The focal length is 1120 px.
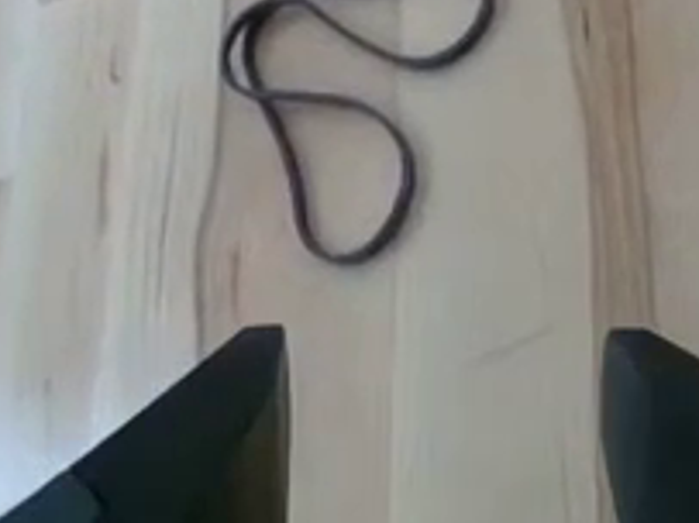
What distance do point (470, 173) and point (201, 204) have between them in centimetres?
7.5

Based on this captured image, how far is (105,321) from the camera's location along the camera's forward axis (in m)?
0.287

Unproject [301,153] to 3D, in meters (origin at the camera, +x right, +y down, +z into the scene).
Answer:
(-0.011, -0.026, 0.263)

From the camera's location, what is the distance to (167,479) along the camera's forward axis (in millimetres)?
74

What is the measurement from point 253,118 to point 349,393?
0.076 metres

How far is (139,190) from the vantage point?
290 mm

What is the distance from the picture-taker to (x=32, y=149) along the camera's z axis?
0.320 metres

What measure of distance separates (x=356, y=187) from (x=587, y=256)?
0.192 feet

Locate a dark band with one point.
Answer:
[346,108]

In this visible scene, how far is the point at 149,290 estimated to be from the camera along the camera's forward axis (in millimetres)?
280

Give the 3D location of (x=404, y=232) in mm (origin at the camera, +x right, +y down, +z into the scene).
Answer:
(12, -7, 241)

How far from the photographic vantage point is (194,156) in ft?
0.928

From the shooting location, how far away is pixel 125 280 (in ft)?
0.938

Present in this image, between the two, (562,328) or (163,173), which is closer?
(562,328)

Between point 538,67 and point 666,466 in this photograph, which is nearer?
point 666,466

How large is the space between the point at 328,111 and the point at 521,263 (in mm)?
65

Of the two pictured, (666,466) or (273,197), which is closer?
(666,466)

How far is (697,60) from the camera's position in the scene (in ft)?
0.696
